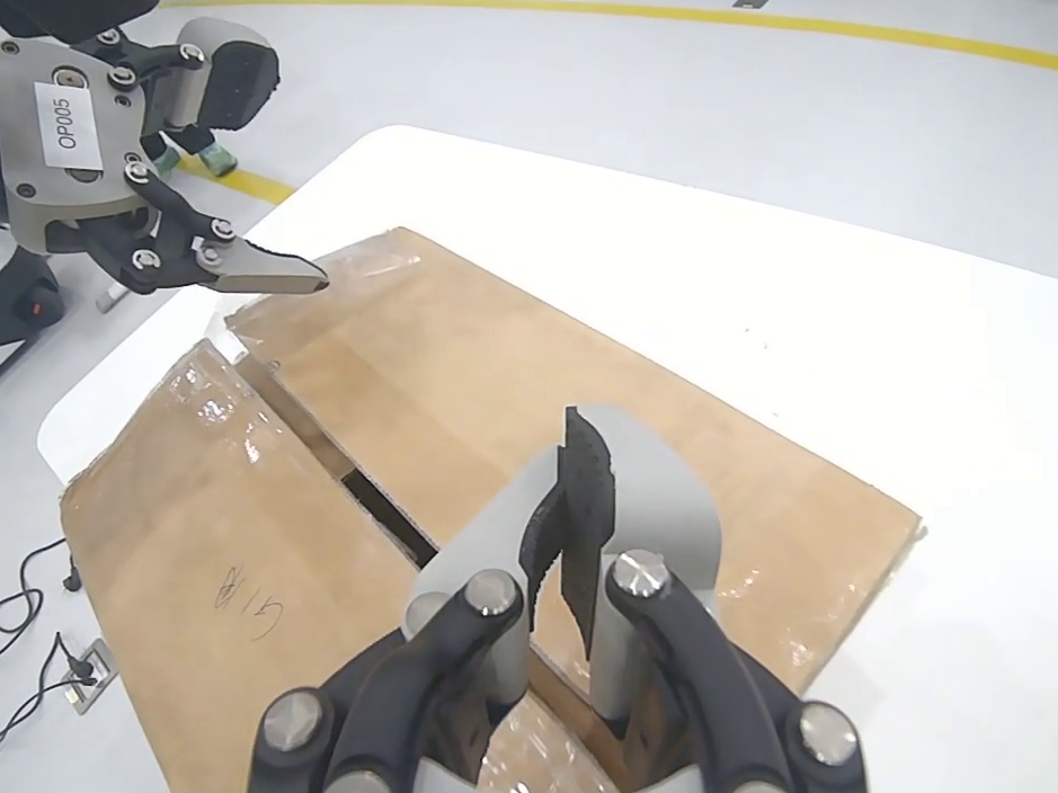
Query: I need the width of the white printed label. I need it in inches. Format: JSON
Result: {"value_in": 0.7}
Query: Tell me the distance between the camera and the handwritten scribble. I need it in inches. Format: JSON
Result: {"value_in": 8.1}
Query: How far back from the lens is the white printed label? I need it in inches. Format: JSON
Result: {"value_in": 7.3}
